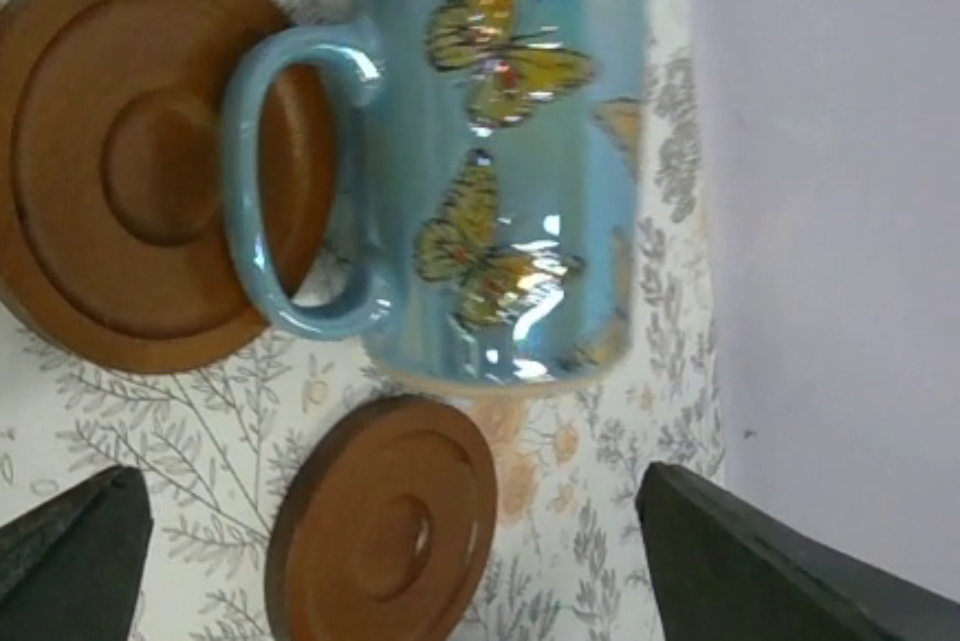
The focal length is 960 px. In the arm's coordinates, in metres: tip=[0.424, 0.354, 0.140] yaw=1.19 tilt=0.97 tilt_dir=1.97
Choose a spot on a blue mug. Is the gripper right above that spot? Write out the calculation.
Blue mug: at (487, 67)
Spot straight below the gripper: (19, 348)
Gap right in the picture ≈ 0.099 m
Gap up in the picture ≈ 0.067 m
Picture right, in the arm's axes = (cos(yaw), sin(yaw)) = (cos(1.19), sin(1.19)) = (0.372, 0.928)
Picture up, in the arm's axes = (-sin(yaw), cos(yaw)) = (-0.928, 0.372)
Move = gap right × picture right + gap up × picture up = 0.099 × (0.372, 0.928) + 0.067 × (-0.928, 0.372) = (-0.025, 0.117) m
Goal = tip + move = (0.424, 0.354) + (-0.025, 0.117) = (0.399, 0.471) m
Distance to move = √((-0.025)² + 0.117²) = 0.120 m
Lined up (within 0.02 m)? 0.120 ≥ 0.02, so no
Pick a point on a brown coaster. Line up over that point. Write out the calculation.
Brown coaster: at (384, 527)
Spot straight below the gripper: (19, 348)
Gap right in the picture ≈ 0.122 m
Gap up in the picture ≈ -0.087 m
Picture right, in the arm's axes = (cos(yaw), sin(yaw)) = (cos(1.19), sin(1.19)) = (0.372, 0.928)
Picture up, in the arm's axes = (-sin(yaw), cos(yaw)) = (-0.928, 0.372)
Move = gap right × picture right + gap up × picture up = 0.122 × (0.372, 0.928) + (-0.087) × (-0.928, 0.372) = (0.126, 0.081) m
Goal = tip + move = (0.424, 0.354) + (0.126, 0.081) = (0.550, 0.435) m
Distance to move = √(0.126² + 0.081²) = 0.150 m
Lined up to begin with (within 0.02 m)? 0.150 ≥ 0.02, so no
